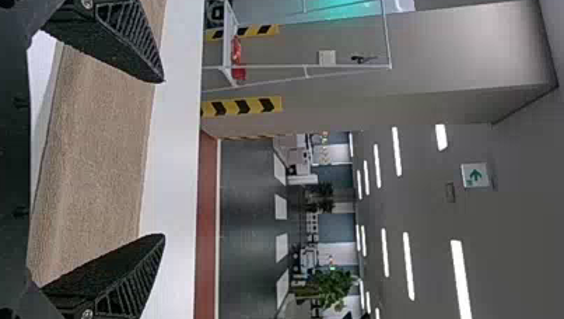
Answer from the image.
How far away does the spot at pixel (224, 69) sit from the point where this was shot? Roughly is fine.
about 2.00 metres
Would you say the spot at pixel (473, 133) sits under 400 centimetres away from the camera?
yes
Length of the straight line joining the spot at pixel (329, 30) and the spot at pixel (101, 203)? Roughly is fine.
about 2.33 metres
